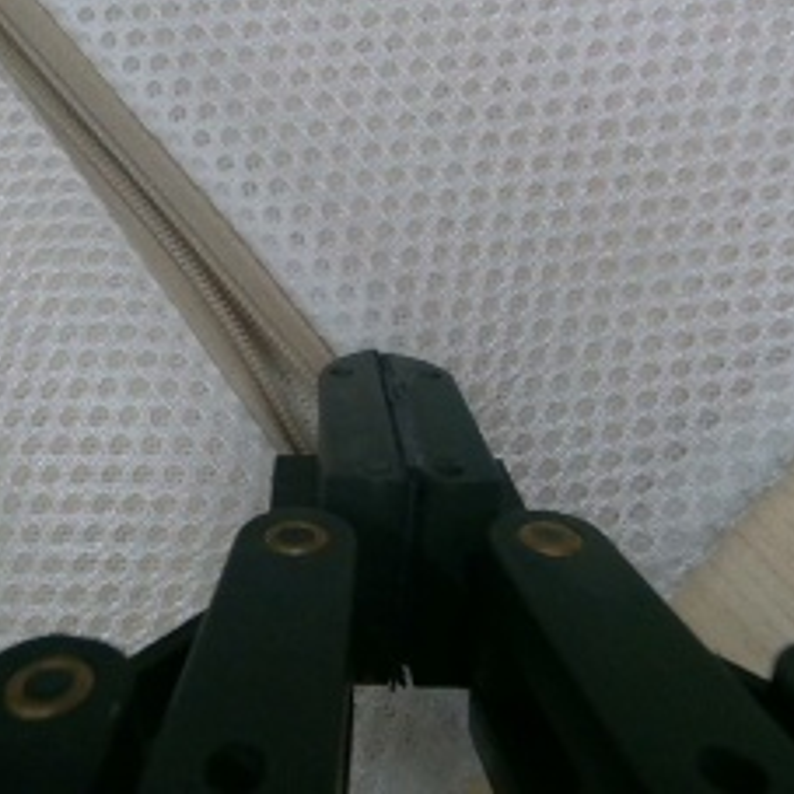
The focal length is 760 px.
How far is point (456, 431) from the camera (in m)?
0.08
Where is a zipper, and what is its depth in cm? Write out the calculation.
Location: (152, 218)
Endpoints: (109, 207), (174, 160)
Span in pixels = √((174 - 109)² + (207 - 160)²) = 80 px
Actual span ≈ 1.3 cm
Distance = focal length × actual span / span in pixels = 760 × 1.3 / 80 = 12.3 cm
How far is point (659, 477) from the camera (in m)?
0.11
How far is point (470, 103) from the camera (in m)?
0.12
